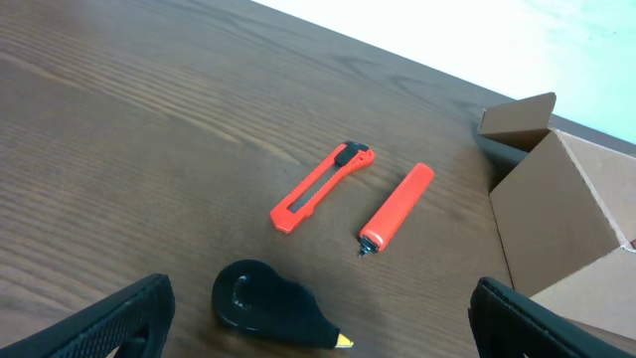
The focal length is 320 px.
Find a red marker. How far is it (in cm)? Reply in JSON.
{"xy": [381, 228], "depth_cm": 25.6}
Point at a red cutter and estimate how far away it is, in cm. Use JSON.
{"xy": [352, 155], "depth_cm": 32.6}
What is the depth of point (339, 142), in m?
0.360
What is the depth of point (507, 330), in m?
0.077
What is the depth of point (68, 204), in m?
0.229
